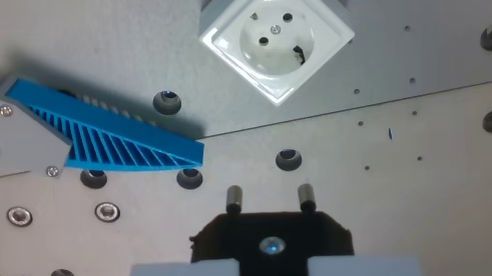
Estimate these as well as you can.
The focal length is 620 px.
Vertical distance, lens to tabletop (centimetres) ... 35.2
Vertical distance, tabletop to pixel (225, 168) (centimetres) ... 0.0
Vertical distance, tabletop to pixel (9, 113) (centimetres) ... 3.9
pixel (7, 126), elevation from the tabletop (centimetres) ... 3.9
